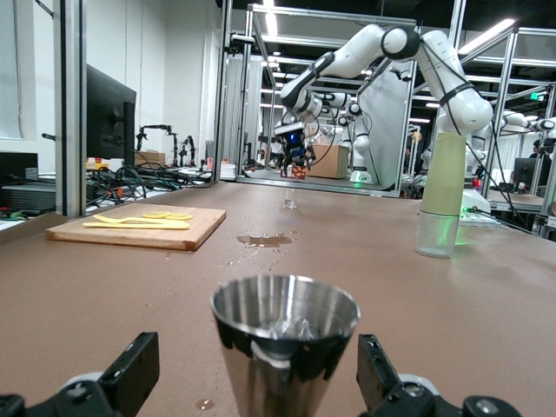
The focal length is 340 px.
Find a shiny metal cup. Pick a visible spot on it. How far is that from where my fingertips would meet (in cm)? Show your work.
Where the fingertips would meet: pixel (259, 339), depth ≈ 16.4 cm
Shiny metal cup: pixel (287, 326), depth ≈ 15.9 cm
Forward = object depth − fingertip depth = 15.9 − 16.4 = -0.5 cm
Right of the fingertips ≈ 1.3 cm
Down from the fingertips ≈ -0.8 cm
Distance = √(forward² + right² + down²) = √((-0.5)² + 1.3² + (-0.8)²) = 1.6 cm
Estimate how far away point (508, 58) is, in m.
2.289
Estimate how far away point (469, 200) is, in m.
1.078
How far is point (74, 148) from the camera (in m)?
0.640
